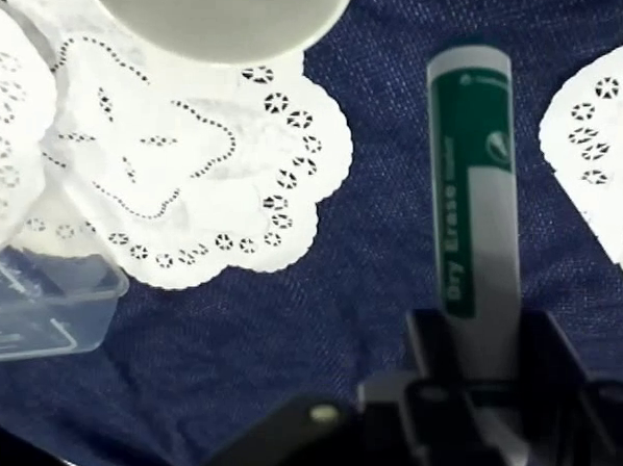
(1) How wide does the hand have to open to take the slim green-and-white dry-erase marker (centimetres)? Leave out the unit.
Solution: 1.8
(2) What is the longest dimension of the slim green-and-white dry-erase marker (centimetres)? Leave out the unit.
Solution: 7.5
